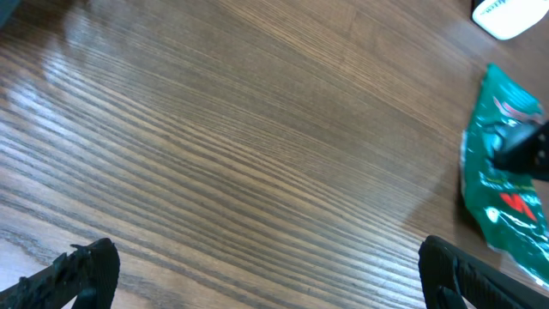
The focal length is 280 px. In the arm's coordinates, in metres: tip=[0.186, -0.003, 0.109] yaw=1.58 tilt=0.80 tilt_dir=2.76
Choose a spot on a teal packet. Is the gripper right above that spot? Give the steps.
Teal packet: at (498, 191)
Going straight down, the gripper lands at: (210, 240)
Error right in the picture ≈ 0.339 m
Error up in the picture ≈ 0.056 m
Picture right, in the arm's axes = (cos(yaw), sin(yaw)) = (cos(1.58), sin(1.58)) = (-0.009, 1.000)
Picture up, in the arm's axes = (-sin(yaw), cos(yaw)) = (-1.000, -0.009)
Move = error right × picture right + error up × picture up = 0.339 × (-0.009, 1.000) + 0.056 × (-1.000, -0.009) = (-0.059, 0.338) m
Target = tip + move = (0.186, -0.003) + (-0.059, 0.338) = (0.127, 0.335) m
Length of the move = √((-0.059)² + 0.338²) = 0.343 m
Lined up (within 0.02 m)? 0.343 ≥ 0.02, so no
